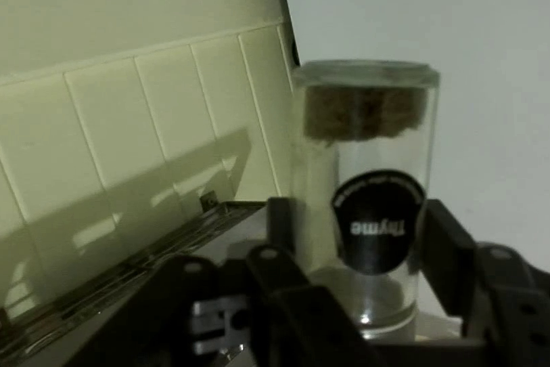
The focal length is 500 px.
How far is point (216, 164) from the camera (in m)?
0.609
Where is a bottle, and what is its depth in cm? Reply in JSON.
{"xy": [375, 200], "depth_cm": 13.9}
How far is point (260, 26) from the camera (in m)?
0.651
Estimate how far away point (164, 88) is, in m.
0.544
